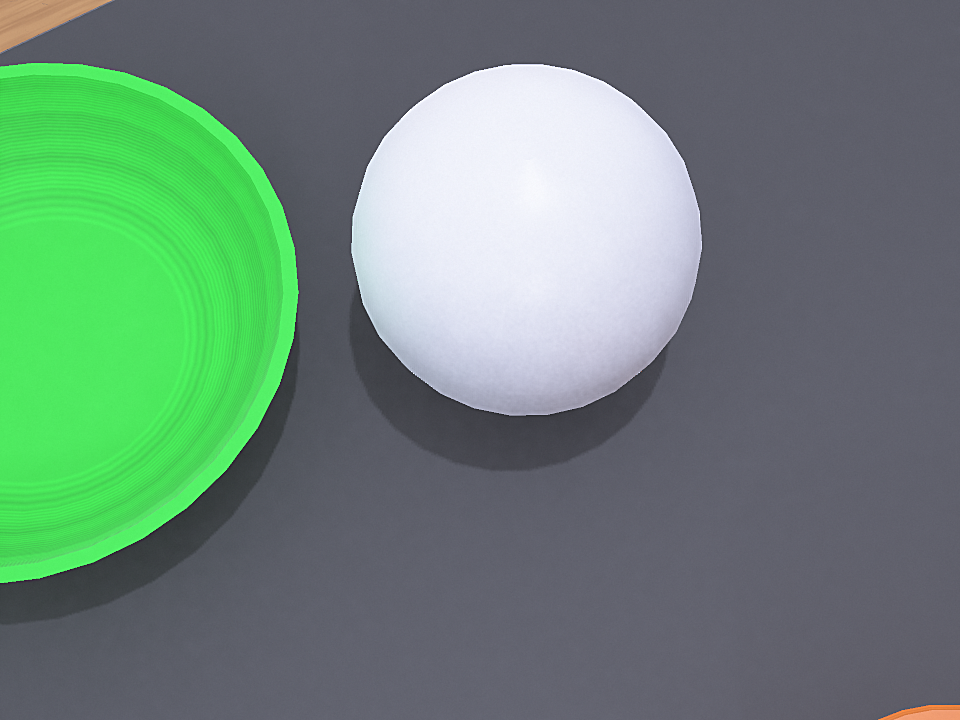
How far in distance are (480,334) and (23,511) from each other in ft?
0.344

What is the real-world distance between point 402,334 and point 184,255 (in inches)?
2.81

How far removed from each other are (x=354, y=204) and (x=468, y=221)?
8.0cm

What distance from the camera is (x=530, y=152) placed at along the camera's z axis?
263mm

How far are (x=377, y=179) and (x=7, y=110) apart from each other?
0.099 m

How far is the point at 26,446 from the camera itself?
31.2 centimetres

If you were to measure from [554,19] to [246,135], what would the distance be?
0.253ft

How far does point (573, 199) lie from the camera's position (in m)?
0.262

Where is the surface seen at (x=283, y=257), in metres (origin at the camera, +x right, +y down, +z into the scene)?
(-0.040, -0.021, 0.304)

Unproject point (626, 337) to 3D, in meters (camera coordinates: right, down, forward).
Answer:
(0.026, -0.004, 0.273)

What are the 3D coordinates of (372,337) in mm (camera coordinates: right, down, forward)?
(-23, -5, 324)

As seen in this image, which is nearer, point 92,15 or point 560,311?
point 560,311

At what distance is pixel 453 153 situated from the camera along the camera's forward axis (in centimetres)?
26.7

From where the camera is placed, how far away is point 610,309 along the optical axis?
0.877ft

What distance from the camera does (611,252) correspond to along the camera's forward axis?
10.40 inches

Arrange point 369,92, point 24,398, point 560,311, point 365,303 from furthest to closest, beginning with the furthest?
point 369,92 > point 24,398 > point 365,303 > point 560,311

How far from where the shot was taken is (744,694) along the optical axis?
0.293 meters

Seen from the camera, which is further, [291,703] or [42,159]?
[42,159]

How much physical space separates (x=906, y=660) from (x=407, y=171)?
0.136 metres

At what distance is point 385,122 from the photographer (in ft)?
1.133

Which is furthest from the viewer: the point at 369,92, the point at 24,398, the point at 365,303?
the point at 369,92

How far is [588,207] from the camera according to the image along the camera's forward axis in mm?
262

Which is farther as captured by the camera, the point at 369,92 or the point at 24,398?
the point at 369,92
